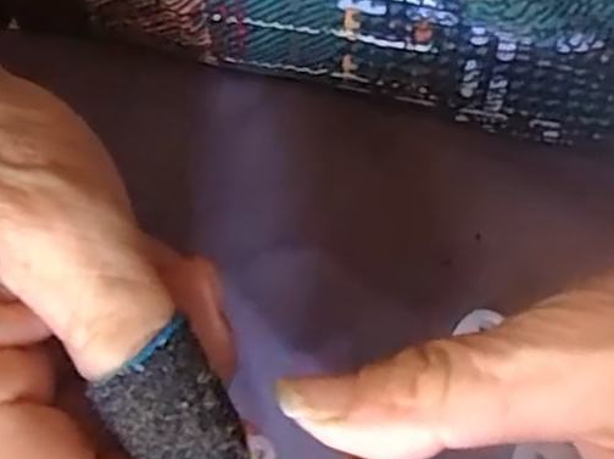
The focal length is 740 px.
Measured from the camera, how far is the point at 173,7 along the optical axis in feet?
0.714

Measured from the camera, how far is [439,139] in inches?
9.17

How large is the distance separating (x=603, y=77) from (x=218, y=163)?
108 millimetres

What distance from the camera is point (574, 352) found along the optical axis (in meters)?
0.132

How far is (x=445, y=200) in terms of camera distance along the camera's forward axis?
0.737ft

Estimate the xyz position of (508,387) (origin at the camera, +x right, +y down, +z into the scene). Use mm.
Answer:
(34, 28, 134)

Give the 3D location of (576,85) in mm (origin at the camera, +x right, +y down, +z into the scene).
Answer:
(70, -38, 210)

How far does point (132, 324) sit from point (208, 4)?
12.4cm

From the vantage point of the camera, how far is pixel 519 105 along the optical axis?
221 millimetres

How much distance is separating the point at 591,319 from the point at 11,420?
101 millimetres

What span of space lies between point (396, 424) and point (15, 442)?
2.62 inches

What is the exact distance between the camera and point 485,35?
204 millimetres

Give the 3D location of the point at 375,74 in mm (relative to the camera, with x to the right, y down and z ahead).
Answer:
(19, -45, 224)

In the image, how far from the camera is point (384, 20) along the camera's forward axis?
0.208 metres

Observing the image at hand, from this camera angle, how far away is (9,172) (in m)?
0.126

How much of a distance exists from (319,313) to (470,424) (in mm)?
74

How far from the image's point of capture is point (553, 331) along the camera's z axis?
13.5cm

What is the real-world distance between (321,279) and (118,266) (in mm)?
88
